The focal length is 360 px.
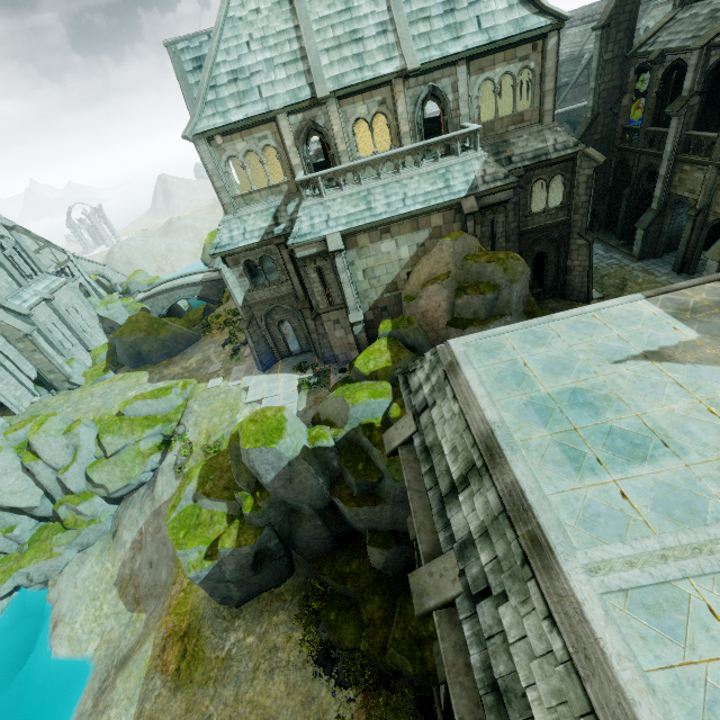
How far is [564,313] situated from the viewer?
8320 millimetres

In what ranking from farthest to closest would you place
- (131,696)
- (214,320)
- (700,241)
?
(214,320) > (700,241) > (131,696)

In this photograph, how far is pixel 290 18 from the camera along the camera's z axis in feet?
58.5

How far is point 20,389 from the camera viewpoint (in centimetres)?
3041

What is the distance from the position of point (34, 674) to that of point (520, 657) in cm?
3176

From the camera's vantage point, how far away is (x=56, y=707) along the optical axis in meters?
20.2

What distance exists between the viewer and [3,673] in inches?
914

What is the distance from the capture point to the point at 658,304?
7809 millimetres

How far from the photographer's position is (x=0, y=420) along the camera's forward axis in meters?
24.4

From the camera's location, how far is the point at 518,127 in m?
19.3

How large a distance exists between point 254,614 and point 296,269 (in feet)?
59.0

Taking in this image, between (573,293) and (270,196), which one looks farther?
(573,293)

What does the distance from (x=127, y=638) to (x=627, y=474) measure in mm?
26298

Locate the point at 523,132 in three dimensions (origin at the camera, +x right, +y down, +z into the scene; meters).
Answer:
(8.79, -12.23, 19.33)

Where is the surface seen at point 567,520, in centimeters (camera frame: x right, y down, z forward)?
(281, 217, 488)

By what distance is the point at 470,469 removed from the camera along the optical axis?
653 cm

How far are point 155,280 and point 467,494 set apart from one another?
173ft

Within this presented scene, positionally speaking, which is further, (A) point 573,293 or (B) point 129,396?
(B) point 129,396

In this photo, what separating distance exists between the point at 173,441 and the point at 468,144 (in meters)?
24.4

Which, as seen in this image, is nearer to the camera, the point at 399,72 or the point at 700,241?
the point at 399,72

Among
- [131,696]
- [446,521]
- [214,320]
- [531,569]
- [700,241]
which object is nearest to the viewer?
[531,569]

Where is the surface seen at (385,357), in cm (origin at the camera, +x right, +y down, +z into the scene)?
(116, -13, 1653)

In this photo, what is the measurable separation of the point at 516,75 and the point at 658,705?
2332 cm
